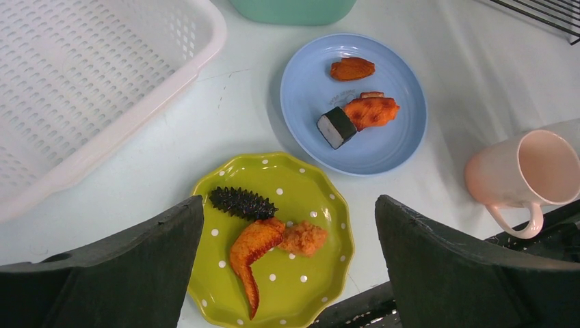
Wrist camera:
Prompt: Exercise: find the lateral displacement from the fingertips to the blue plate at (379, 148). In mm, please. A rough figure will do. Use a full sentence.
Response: The left/right gap between the gripper fingers and the blue plate at (379, 148) measures 118mm right.

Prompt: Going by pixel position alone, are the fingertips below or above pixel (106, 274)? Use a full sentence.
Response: The fingertips appear above pixel (106, 274) in the 2D image.

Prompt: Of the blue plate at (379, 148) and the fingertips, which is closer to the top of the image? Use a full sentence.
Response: The blue plate at (379, 148) is closer to the top edge than the fingertips.

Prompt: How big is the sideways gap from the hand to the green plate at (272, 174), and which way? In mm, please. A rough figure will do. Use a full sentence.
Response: Relative to the jaws, the side-to-side position of the green plate at (272, 174) is 21mm left.

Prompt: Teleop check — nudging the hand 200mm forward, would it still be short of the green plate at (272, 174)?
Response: no

